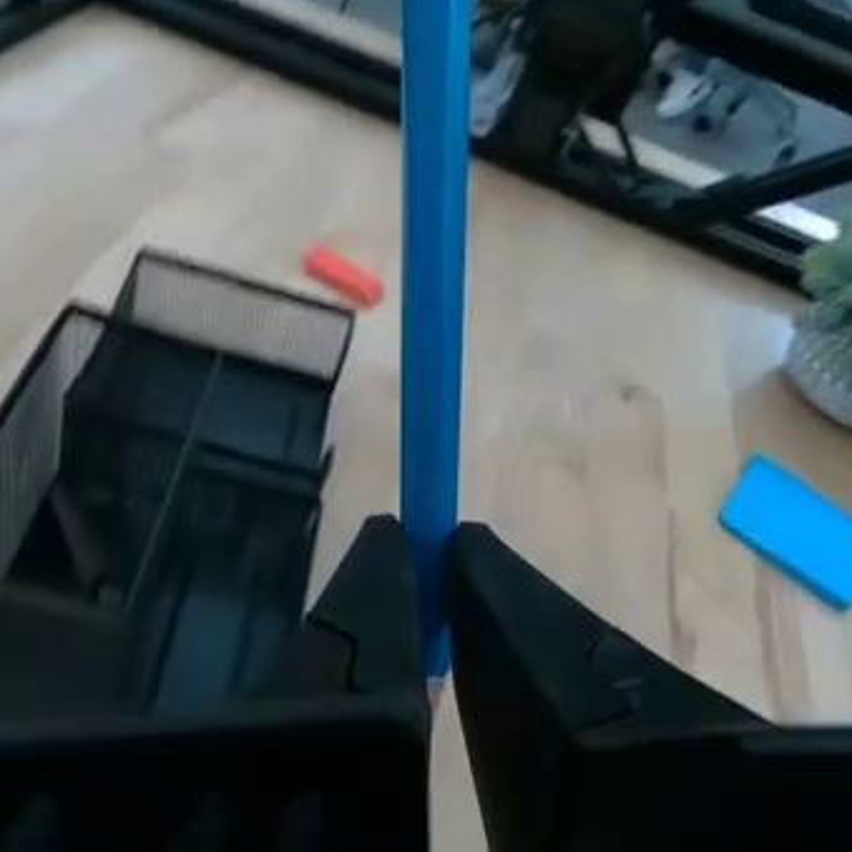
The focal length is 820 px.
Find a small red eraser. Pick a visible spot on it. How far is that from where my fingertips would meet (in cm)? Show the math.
Where the fingertips would meet: pixel (441, 549), depth: about 11.0 cm
Small red eraser: pixel (327, 265), depth: about 48.1 cm
Forward = object depth - fingertip depth = 48.1 - 11.0 = 37.1 cm
Right of the fingertips: about -3.3 cm
Down from the fingertips: about -10.3 cm
Straight-line distance = sqrt(forward^2 + right^2 + down^2) = sqrt(37.1^2 + (-3.3)^2 + (-10.3)^2) = 38.6 cm
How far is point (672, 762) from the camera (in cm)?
4.6
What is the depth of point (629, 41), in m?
0.575
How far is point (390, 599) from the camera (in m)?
0.080
